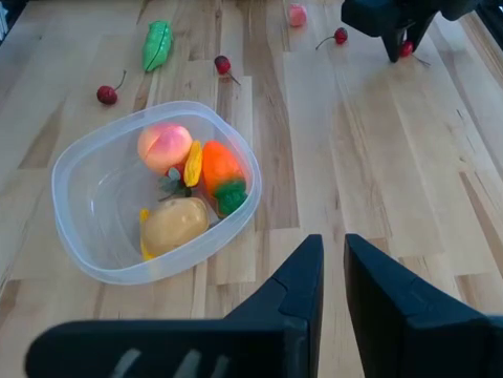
At full length, the tan ball measures close to 5.8 cm.
In camera coordinates, the tan ball has a depth of 28.4 cm.
Measured across, the tan ball comes to 4.0 cm.
